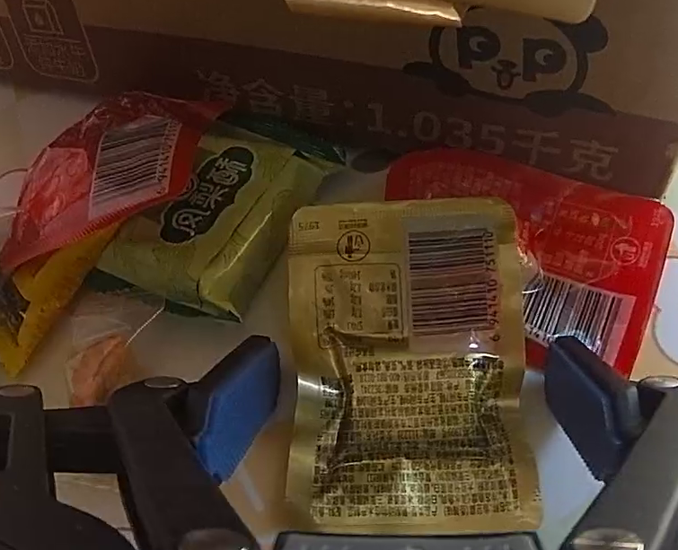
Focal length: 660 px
**For this image, determine the depth of the spot at [302, 177]. (in cm) Round it.**
19 centimetres

**Depth comparison between the spot at [573, 143] and the spot at [308, 324]: which is farther?**
The spot at [573, 143]

**What distance separates the spot at [620, 76] from the camera (cm)? Round it.**
15 centimetres

**Measure the spot at [204, 331] to the spot at [573, 143], straight line. (in cm) Round it.**
11 centimetres

**Who's farther from the camera here, the spot at [550, 388] or the spot at [564, 318]?**
The spot at [564, 318]

**Under 30 centimetres from the camera, the spot at [204, 331]?**
Yes

